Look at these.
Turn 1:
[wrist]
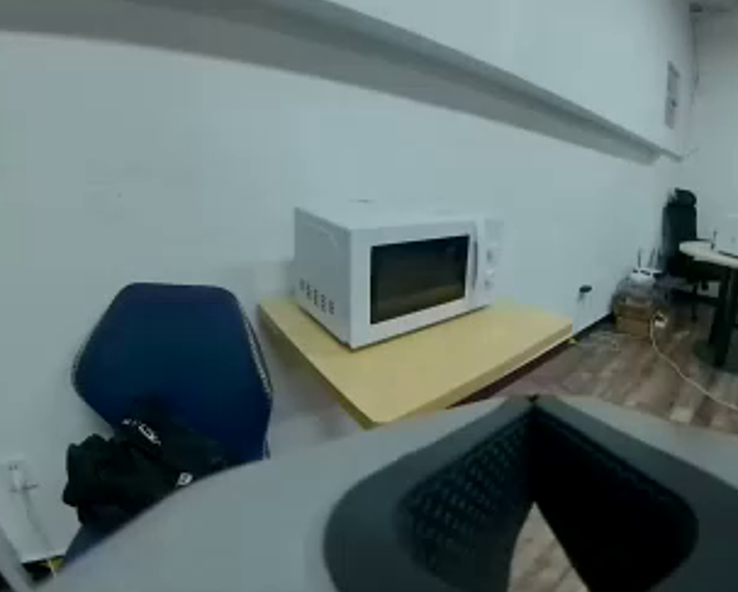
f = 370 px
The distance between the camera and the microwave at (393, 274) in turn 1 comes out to 78 cm.
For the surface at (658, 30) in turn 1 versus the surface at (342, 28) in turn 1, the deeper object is the surface at (658, 30) in turn 1.
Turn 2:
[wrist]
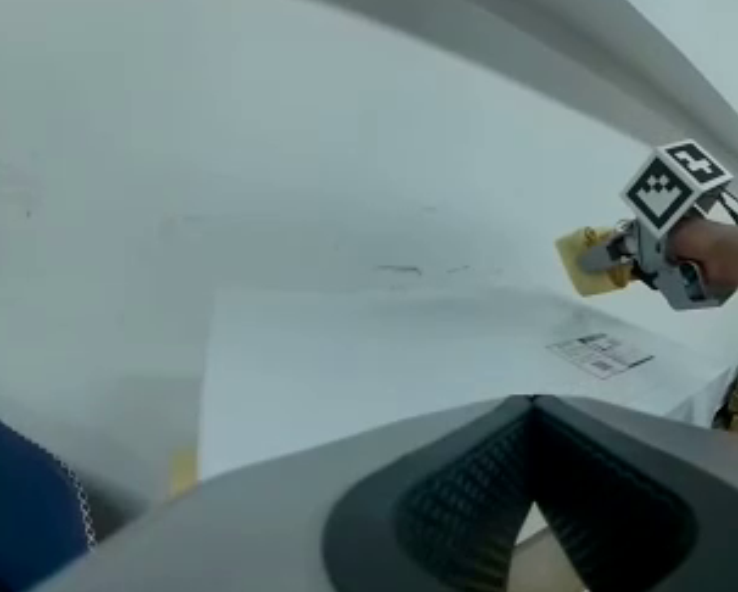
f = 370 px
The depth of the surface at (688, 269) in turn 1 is 255 cm.
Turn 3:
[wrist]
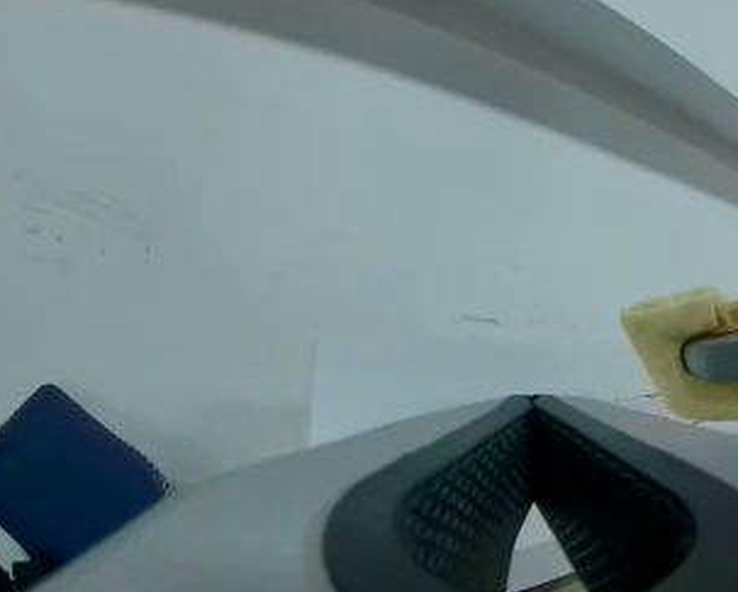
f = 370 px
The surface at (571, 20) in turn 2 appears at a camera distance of 49 cm.
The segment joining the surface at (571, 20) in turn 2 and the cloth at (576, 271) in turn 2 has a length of 51 cm.
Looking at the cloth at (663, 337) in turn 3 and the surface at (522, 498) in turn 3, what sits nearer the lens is the surface at (522, 498) in turn 3.
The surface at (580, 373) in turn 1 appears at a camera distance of 191 cm.
